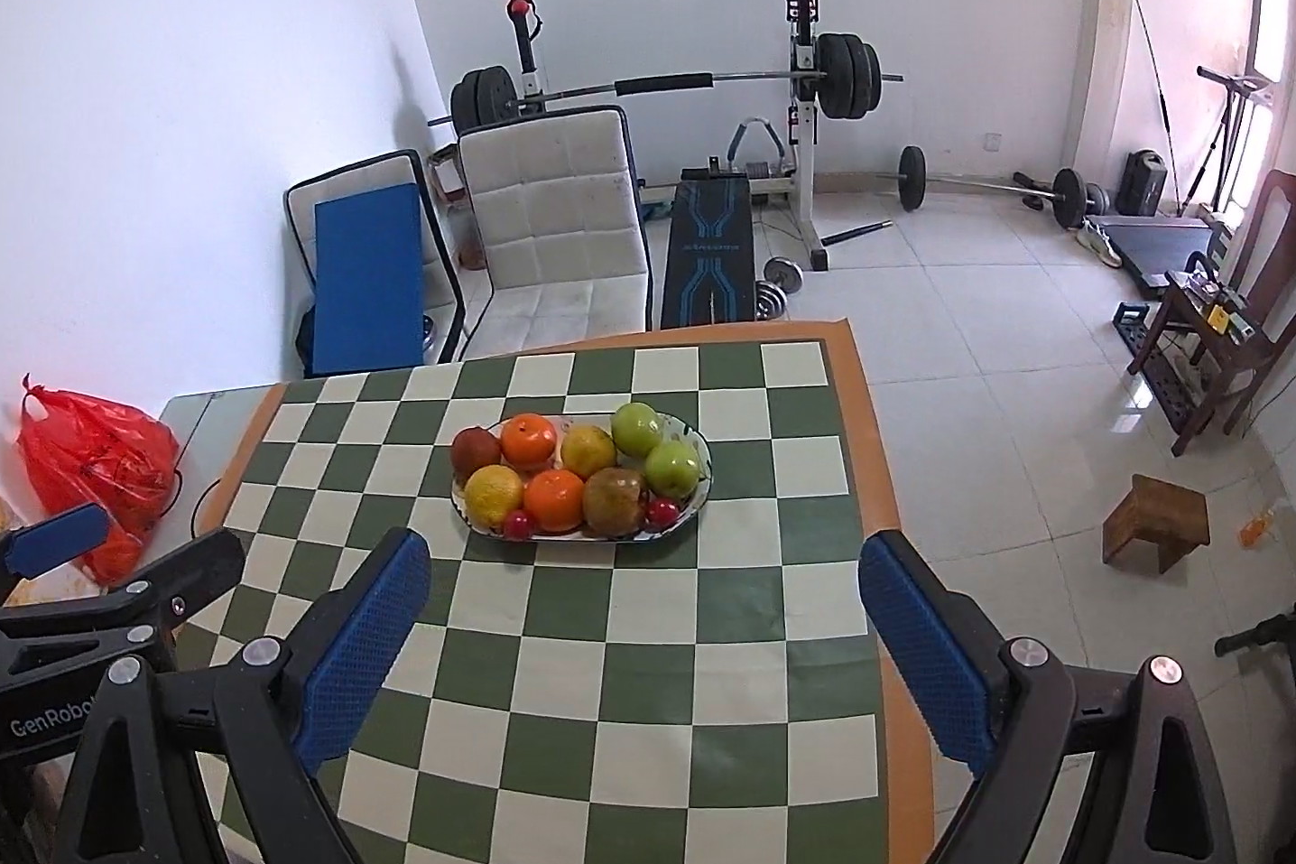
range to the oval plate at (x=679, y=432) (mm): 580
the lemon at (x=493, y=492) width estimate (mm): 63
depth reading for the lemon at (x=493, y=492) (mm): 508
